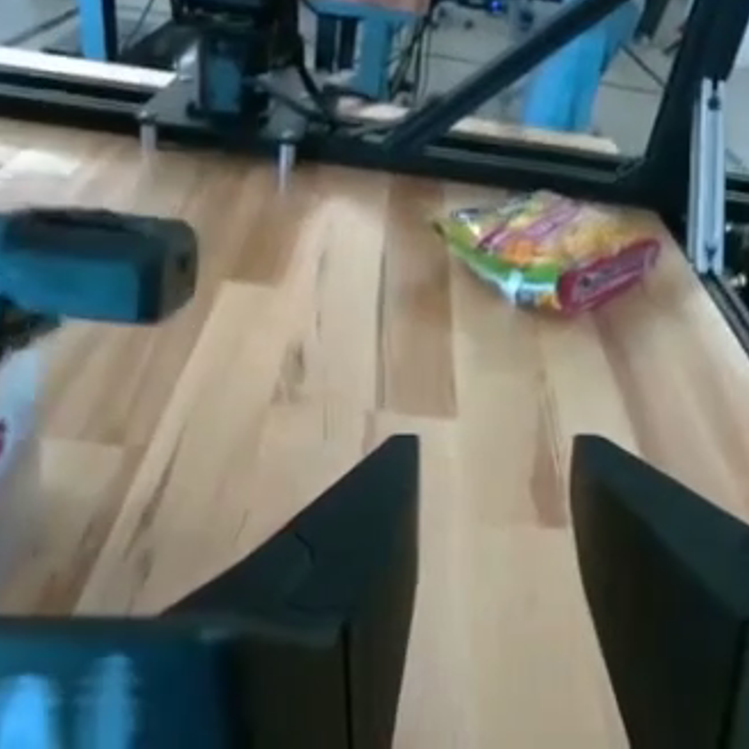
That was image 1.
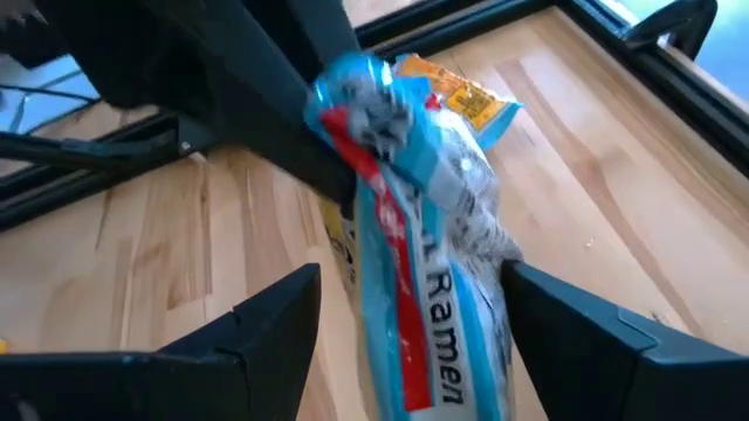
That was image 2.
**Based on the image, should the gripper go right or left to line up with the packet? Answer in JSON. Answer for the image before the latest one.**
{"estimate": "right"}

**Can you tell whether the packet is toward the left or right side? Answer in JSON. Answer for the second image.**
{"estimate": "right"}

